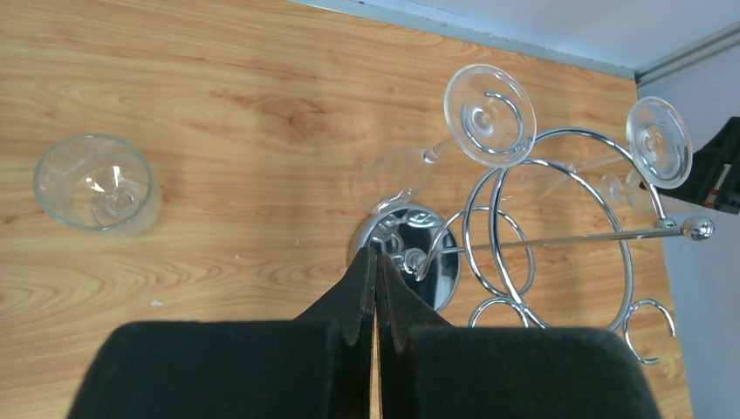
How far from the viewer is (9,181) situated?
1.055 feet

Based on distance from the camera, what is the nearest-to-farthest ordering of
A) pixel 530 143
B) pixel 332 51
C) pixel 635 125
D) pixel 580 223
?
pixel 530 143
pixel 635 125
pixel 332 51
pixel 580 223

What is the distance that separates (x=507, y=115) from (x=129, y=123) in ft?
1.151

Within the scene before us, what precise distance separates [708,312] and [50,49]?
1.027 meters

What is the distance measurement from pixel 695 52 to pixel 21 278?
102.1cm

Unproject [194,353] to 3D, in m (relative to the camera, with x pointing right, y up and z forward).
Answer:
(-0.016, -0.012, 0.032)

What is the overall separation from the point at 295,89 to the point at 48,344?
34.0 cm

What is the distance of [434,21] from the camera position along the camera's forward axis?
1.801 ft

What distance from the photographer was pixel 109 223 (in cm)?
33.5

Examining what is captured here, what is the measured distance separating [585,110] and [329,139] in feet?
1.569

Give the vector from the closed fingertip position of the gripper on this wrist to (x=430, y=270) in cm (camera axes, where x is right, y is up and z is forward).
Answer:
(6.6, -5.0, 30.9)

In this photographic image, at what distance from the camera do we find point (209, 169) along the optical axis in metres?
0.390

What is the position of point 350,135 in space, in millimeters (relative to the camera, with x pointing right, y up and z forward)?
(-32, 95, 462)

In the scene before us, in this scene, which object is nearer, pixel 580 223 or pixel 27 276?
pixel 27 276

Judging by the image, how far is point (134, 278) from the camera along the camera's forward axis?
1.145 feet

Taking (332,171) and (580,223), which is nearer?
(332,171)

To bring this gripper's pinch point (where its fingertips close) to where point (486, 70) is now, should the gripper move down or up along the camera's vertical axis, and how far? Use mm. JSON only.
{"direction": "up", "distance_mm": 107}

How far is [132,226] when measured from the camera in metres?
0.347

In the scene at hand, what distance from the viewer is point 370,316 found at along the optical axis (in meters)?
0.086

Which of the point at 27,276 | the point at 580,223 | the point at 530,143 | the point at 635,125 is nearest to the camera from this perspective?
the point at 530,143

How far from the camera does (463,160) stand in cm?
52.9

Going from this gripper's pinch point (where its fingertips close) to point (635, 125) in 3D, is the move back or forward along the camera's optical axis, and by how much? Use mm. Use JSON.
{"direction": "forward", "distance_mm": 121}

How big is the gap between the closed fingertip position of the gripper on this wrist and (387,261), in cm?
2.0

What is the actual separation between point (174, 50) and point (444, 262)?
0.386 m

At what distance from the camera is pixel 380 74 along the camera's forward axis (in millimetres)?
493

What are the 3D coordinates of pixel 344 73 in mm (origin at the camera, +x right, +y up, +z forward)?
(-41, 175, 472)

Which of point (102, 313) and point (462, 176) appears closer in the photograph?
point (102, 313)
